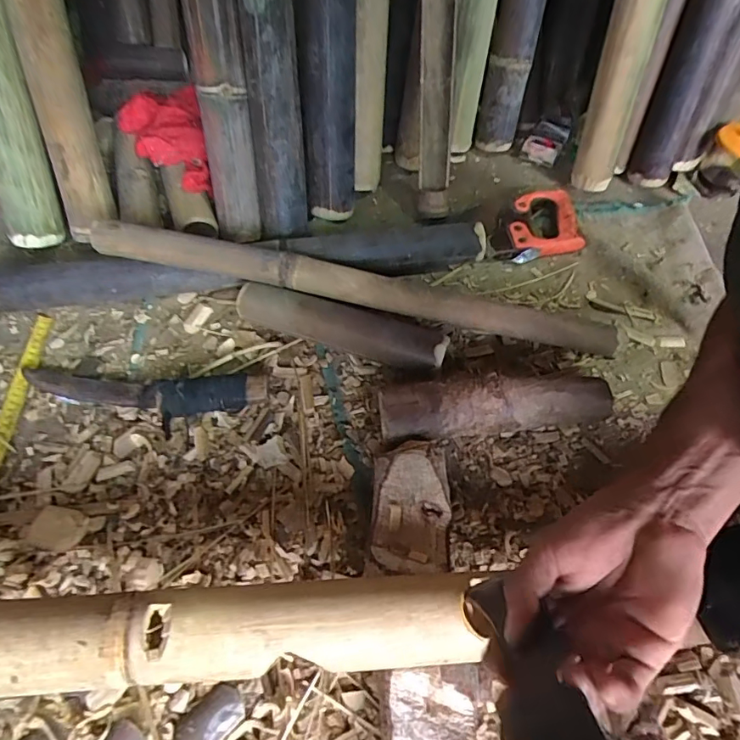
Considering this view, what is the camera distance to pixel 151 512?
19.74 inches

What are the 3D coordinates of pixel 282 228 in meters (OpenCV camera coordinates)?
(-0.120, -0.193, 0.658)

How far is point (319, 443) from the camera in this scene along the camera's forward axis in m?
0.55

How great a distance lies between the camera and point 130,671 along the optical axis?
1.112 feet

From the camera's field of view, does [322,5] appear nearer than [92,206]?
Yes

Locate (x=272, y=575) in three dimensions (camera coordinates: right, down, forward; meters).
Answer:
(-0.095, 0.202, 0.472)

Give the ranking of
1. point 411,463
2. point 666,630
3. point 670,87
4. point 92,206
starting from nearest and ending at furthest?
1. point 666,630
2. point 411,463
3. point 92,206
4. point 670,87

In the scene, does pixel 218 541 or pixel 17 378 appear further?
pixel 17 378

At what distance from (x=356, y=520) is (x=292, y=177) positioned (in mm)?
434

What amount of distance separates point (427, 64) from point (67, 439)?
2.213 feet

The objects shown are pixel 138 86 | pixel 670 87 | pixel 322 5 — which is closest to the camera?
pixel 322 5

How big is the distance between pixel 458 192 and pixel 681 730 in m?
0.70

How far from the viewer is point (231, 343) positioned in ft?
2.00

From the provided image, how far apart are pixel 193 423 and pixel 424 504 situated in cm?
28.1

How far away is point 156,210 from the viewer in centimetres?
71.3

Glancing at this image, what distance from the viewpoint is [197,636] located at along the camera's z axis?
1.132 ft

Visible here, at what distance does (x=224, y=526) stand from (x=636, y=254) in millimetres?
673

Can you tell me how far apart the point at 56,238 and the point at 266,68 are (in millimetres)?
370

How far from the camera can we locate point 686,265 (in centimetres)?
69.8

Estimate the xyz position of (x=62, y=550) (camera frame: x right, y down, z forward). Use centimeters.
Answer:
(-30.4, 17.8, 47.7)

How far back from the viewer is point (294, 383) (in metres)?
0.59

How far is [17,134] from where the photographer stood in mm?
590

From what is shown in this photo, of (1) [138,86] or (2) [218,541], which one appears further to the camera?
(1) [138,86]
